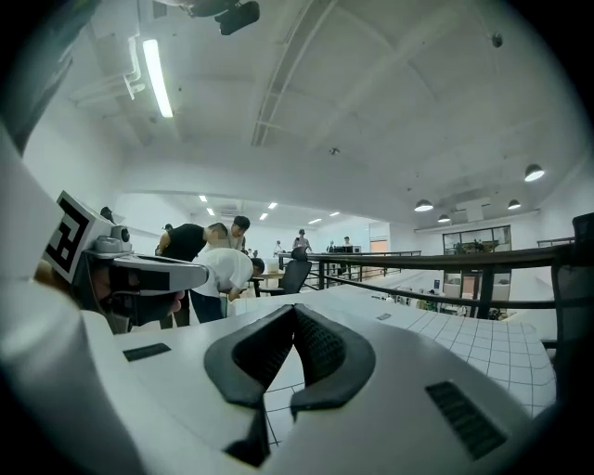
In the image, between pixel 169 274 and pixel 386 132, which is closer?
pixel 169 274

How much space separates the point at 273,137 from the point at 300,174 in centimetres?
105.3

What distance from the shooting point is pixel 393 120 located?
1903 millimetres

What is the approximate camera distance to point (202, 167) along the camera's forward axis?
2.404 m

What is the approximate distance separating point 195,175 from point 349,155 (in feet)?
11.776

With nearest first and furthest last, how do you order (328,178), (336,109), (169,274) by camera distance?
1. (169,274)
2. (336,109)
3. (328,178)

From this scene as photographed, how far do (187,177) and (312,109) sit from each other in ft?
8.991

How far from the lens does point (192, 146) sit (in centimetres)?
226.8

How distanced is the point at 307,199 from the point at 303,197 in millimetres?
135

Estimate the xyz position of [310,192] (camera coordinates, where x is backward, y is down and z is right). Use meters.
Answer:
(-3.319, -1.047, 0.346)

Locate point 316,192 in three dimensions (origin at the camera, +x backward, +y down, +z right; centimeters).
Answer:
(-337.0, -106.5, 49.1)

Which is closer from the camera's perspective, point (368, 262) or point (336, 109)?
point (368, 262)

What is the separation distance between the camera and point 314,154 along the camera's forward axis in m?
3.247

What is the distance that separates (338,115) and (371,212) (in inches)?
116.74

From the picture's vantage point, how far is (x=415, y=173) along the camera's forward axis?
3.078 metres

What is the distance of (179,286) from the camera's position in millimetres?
118

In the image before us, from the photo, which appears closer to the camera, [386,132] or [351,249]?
[386,132]

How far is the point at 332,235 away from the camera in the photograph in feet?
19.125

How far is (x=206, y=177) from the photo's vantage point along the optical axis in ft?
8.053

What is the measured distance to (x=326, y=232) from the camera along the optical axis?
19.344ft

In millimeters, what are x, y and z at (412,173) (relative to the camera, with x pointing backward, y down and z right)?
(-3106, -1772, 3299)

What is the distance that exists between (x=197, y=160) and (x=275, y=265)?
2.680 meters

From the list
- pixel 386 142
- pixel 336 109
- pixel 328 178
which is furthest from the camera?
pixel 328 178
